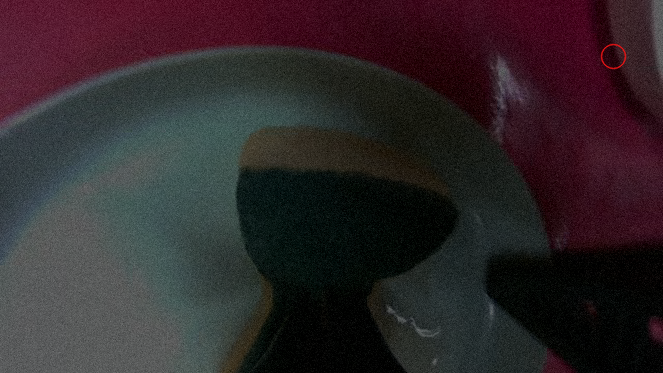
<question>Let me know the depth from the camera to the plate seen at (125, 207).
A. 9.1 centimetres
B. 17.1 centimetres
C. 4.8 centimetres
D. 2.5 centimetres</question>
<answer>A</answer>
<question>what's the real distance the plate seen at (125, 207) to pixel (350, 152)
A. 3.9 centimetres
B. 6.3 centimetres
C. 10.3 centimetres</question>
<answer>B</answer>
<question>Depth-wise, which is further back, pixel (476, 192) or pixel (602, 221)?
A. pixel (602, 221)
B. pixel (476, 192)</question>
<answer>A</answer>
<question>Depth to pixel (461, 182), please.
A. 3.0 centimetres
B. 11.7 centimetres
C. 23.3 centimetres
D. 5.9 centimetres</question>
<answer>B</answer>
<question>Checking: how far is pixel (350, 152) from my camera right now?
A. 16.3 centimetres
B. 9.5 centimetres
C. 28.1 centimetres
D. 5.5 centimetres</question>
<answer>B</answer>
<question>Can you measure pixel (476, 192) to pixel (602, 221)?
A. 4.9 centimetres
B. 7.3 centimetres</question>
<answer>B</answer>
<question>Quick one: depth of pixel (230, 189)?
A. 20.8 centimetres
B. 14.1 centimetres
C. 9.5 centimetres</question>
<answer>C</answer>
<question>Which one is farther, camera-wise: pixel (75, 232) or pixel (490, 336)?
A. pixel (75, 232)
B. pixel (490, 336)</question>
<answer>B</answer>
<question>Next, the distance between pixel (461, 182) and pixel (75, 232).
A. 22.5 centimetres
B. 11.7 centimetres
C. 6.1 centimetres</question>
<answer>B</answer>
